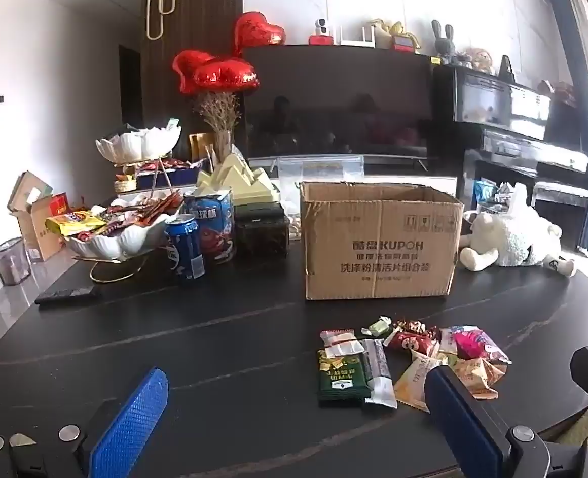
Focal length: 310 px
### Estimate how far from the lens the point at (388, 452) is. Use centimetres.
22.2 cm.

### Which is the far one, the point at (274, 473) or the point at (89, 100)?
The point at (89, 100).

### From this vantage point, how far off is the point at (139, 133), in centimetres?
57.5 cm.

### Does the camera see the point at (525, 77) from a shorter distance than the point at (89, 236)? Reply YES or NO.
NO.

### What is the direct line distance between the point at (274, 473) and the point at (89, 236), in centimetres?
51.6 cm.

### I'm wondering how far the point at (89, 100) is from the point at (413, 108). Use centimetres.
313.6 cm.

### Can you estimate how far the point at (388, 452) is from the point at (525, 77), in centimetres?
281.9 cm.

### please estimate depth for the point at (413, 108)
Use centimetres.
179.4 cm.

